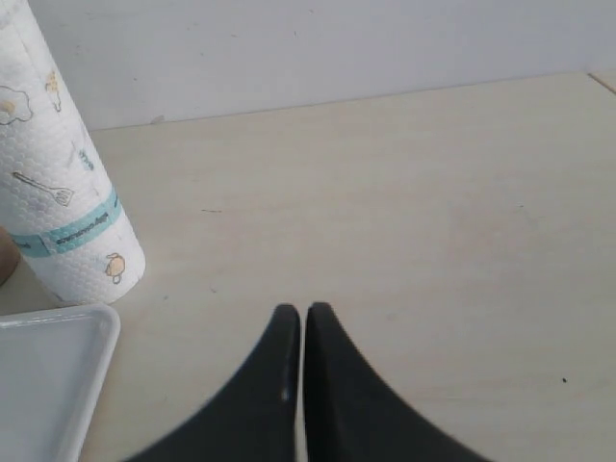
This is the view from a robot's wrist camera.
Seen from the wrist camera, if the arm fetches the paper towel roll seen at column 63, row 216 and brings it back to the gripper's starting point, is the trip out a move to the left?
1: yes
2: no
1
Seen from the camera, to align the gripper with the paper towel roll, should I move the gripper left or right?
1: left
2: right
1
